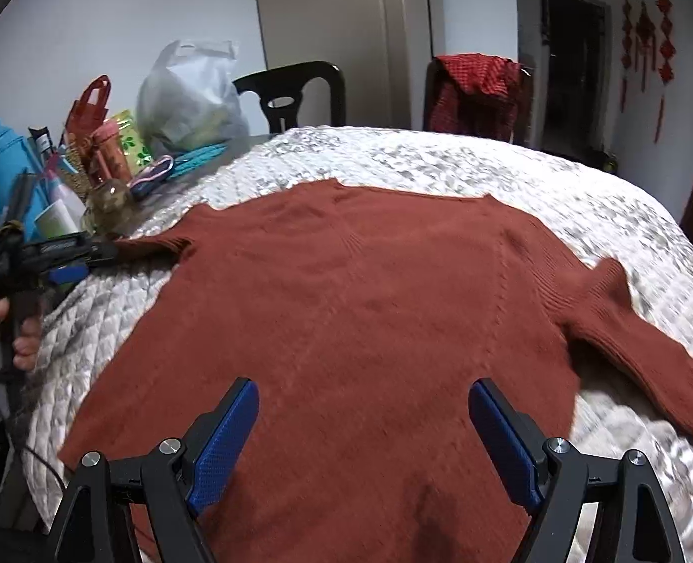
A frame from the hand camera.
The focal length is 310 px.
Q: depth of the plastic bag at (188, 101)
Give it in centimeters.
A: 65.8 cm
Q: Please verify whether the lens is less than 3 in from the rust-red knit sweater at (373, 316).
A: No
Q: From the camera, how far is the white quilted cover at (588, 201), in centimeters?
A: 32.5 cm
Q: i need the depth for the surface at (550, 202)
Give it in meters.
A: 0.322 m
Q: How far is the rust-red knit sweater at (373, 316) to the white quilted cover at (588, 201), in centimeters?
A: 37.0 cm
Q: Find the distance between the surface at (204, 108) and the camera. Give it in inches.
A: 26.9 in
